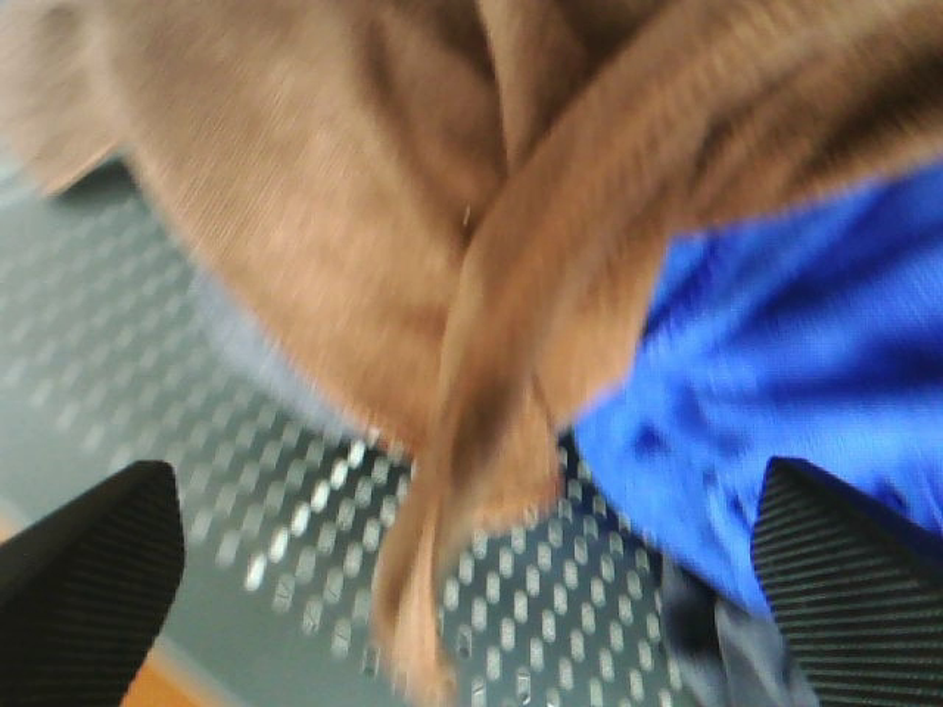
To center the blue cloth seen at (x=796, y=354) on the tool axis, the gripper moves 3 in right and 0 in up.
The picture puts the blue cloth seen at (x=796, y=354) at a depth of 7 in.
